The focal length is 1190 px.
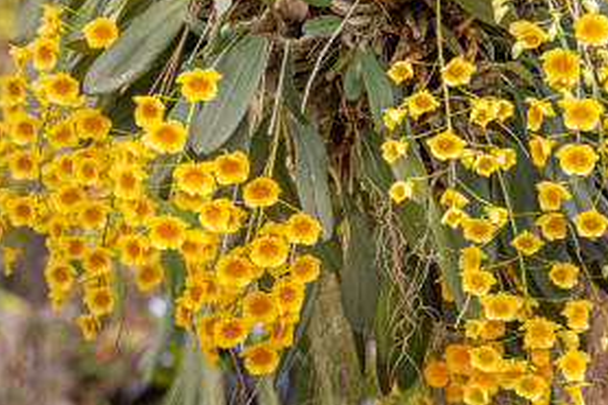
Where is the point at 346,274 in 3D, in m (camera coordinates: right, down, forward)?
(0.03, 0.05, 0.79)

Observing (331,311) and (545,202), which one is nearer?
(545,202)

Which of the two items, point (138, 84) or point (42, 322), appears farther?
point (42, 322)

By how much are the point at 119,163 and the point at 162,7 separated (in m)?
0.11

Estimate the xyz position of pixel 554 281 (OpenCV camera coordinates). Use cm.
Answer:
(15, 5, 72)

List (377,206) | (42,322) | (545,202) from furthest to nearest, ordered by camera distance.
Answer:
(42,322), (377,206), (545,202)

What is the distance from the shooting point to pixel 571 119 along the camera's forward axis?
0.65 m

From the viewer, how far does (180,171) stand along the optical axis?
0.67 metres

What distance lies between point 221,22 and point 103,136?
0.34ft

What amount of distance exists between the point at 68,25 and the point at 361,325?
284mm

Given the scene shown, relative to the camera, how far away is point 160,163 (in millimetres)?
762

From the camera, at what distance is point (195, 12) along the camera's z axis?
2.61 feet

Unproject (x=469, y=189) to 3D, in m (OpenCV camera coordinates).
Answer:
(0.10, -0.01, 0.75)

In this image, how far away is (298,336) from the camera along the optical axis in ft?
2.63

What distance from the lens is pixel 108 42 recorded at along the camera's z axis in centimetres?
73

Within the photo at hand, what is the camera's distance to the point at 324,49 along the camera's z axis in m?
0.74

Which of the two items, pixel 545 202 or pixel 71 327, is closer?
pixel 545 202

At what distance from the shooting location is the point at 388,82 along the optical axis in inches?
29.0

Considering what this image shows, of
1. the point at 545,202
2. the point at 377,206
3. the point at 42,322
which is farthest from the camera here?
the point at 42,322

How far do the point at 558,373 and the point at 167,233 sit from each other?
311mm

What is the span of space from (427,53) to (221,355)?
0.93ft

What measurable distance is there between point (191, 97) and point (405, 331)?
0.23 metres

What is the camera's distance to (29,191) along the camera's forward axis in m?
0.80
